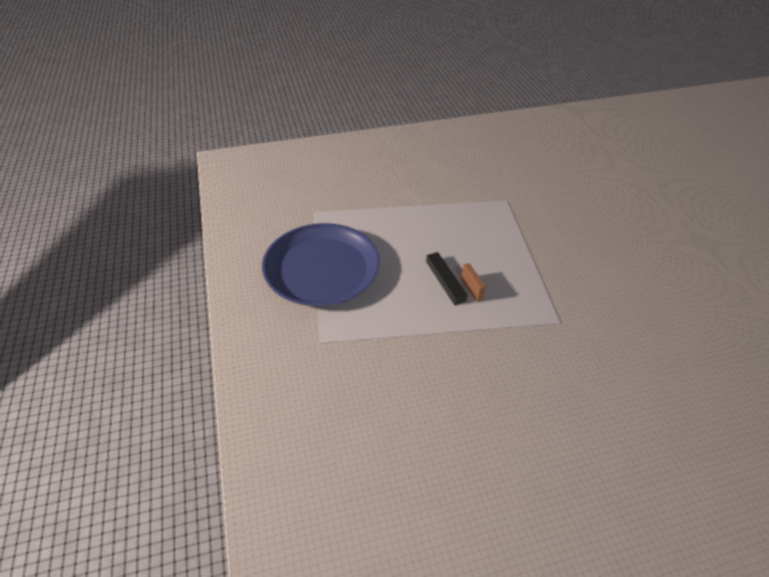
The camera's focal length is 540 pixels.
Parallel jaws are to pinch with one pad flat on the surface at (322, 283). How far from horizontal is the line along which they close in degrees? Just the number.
90
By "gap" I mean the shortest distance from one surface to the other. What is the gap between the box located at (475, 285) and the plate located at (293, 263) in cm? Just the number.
13.5
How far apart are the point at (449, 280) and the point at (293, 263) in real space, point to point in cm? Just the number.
26.1
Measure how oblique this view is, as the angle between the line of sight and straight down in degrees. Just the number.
43
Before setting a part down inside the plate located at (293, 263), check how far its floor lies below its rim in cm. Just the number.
1.7
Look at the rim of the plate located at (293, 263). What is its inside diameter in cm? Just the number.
18.4
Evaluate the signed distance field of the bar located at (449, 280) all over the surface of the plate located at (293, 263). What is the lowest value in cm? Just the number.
8.0
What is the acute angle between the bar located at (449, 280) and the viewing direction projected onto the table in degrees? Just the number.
23
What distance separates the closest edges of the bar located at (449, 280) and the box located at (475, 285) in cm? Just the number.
1.5
